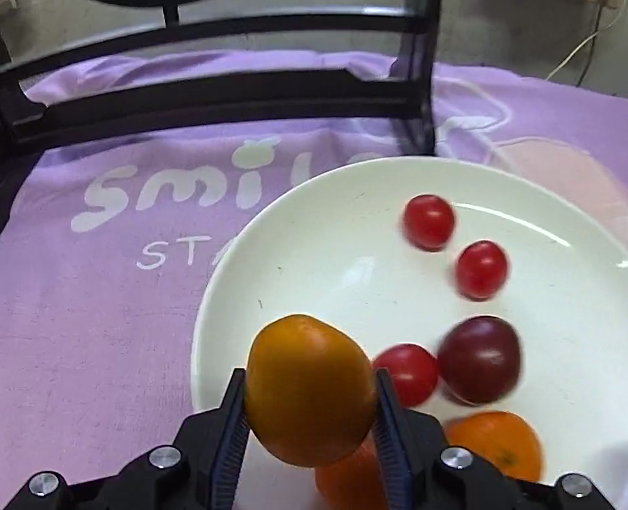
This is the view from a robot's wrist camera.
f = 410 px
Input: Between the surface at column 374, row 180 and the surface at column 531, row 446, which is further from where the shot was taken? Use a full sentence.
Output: Out of the surface at column 531, row 446 and the surface at column 374, row 180, the one further from the camera is the surface at column 374, row 180.
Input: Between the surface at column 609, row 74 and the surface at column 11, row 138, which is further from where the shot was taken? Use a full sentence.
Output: Out of the surface at column 11, row 138 and the surface at column 609, row 74, the one further from the camera is the surface at column 609, row 74.
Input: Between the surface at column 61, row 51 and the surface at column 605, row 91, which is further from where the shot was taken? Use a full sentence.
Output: Out of the surface at column 605, row 91 and the surface at column 61, row 51, the one further from the camera is the surface at column 605, row 91.
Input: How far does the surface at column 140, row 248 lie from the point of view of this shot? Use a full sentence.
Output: The surface at column 140, row 248 is at a depth of 232 mm.
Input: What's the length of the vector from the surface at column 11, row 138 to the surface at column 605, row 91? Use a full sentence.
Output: The actual distance between the surface at column 11, row 138 and the surface at column 605, row 91 is close to 1242 mm.
